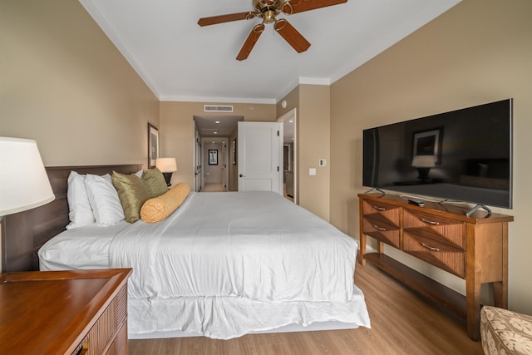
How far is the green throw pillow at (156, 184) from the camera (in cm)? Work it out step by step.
Edge pixels: (148, 169), (160, 195)
True size ≈ 31.2 cm
Apparent size = √((160 − 148)² + (195 − 169)²) = 29 px
Focal length ≈ 230 px
Depth = focal length × true size / apparent size = 230 × 31.2 / 29 = 247.4 cm
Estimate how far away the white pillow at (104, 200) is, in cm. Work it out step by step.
Edge pixels: (96, 175), (111, 225)
True size ≈ 38.1 cm
Apparent size = √((111 − 96)² + (225 − 175)²) = 52 px
Depth = focal length × true size / apparent size = 230 × 38.1 / 52 = 168.5 cm
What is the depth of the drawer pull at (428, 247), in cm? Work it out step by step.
Edge pixels: (419, 243), (439, 250)
True size ≈ 16.9 cm
Apparent size = √((439 − 419)² + (250 − 243)²) = 21 px
Depth = focal length × true size / apparent size = 230 × 16.9 / 21 = 185.1 cm
